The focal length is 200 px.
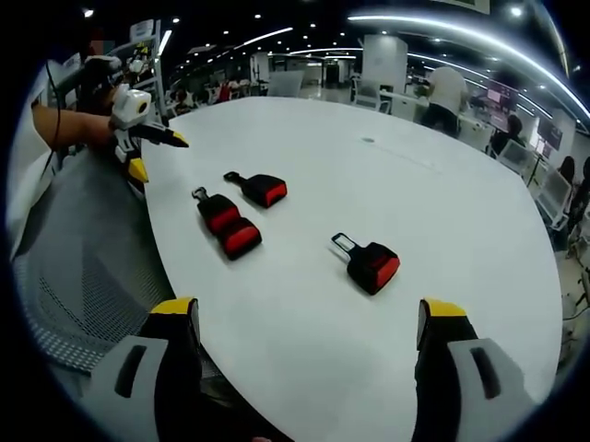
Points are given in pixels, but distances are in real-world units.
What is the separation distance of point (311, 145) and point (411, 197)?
1.079ft

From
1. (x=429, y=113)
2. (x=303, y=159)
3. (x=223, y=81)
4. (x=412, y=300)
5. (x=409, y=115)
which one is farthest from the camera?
(x=223, y=81)

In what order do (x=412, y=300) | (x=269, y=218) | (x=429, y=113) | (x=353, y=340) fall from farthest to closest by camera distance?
1. (x=429, y=113)
2. (x=269, y=218)
3. (x=412, y=300)
4. (x=353, y=340)

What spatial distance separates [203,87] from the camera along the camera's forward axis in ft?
13.745

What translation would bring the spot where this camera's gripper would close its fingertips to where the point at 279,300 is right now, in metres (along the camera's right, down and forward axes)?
(-0.027, 0.026, 0.076)

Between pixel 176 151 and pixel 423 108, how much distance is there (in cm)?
296.4

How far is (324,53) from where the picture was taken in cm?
394.2

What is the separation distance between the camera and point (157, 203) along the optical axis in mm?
348

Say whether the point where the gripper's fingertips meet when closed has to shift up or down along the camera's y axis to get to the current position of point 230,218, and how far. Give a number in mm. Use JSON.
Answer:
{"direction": "up", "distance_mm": 65}

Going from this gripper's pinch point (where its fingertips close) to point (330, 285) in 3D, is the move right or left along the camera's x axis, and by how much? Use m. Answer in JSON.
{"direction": "right", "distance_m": 0.030}

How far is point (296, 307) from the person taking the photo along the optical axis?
19.6cm

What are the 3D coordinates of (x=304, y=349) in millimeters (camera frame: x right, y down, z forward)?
(4, 124, 160)

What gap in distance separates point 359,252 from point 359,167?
0.292m

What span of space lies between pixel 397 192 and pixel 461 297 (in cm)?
24.3

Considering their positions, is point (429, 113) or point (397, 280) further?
point (429, 113)

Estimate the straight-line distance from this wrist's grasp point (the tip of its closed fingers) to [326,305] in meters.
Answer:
0.081

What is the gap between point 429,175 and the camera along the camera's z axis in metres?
0.433

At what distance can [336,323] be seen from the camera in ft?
0.589

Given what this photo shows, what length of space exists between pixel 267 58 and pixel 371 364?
650.3cm

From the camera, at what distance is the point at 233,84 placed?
12.959 feet

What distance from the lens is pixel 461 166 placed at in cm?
51.8

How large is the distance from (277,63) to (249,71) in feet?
2.788

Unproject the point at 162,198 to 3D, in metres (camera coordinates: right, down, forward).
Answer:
(-0.311, -0.051, 0.362)

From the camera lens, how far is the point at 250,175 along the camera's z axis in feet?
1.368

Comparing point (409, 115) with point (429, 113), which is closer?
point (429, 113)

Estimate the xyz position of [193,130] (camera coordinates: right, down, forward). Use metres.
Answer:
(-0.558, -0.472, 0.831)

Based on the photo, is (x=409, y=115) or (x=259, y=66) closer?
(x=409, y=115)
